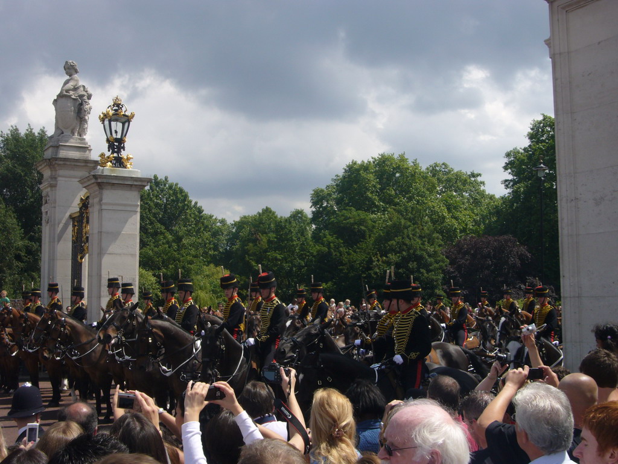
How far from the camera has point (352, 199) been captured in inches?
2362

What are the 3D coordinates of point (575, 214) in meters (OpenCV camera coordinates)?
(3.54, -0.23, 9.27)

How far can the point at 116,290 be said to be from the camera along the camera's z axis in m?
16.2

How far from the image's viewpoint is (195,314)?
492 inches

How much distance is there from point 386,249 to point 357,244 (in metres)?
4.43

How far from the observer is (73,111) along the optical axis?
2086 centimetres

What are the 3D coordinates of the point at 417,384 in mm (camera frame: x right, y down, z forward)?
(1316, 1851, 8484)

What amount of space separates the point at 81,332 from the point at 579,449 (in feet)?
38.4

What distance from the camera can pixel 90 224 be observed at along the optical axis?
18.0 meters

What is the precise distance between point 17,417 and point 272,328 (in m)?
5.78

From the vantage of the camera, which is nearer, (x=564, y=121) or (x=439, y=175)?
(x=564, y=121)

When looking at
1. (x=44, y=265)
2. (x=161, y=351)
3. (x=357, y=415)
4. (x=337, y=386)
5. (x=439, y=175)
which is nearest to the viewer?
(x=357, y=415)

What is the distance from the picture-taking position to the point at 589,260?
9141 millimetres

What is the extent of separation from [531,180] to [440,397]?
39.9 m

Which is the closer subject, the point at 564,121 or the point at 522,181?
the point at 564,121

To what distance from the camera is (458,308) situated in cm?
1750

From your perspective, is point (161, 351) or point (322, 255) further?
point (322, 255)

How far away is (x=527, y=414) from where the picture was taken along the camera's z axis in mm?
3467

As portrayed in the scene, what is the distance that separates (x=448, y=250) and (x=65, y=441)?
44099 mm

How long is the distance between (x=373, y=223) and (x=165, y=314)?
141ft

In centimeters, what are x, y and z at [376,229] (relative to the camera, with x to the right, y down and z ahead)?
(511, -16, 5306)

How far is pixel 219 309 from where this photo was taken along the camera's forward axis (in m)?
28.1

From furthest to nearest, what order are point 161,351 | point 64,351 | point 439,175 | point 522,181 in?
point 439,175, point 522,181, point 64,351, point 161,351
